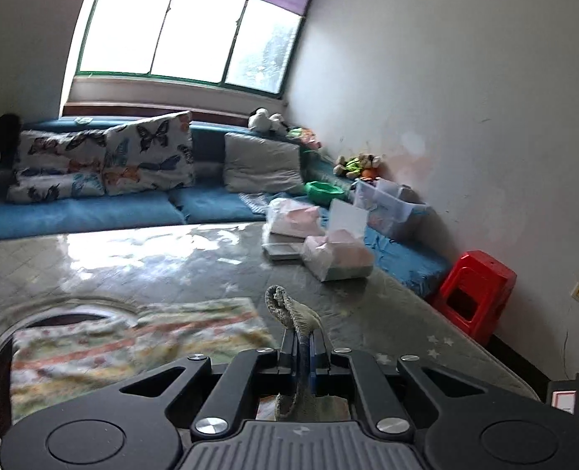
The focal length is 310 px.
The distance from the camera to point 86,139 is 5 ft.
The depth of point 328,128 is 8 ft.
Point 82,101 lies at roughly 6 ft from the camera.
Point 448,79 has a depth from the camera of 5 ft.
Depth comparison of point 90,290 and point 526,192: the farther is point 526,192.
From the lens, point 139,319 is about 1 ft away.
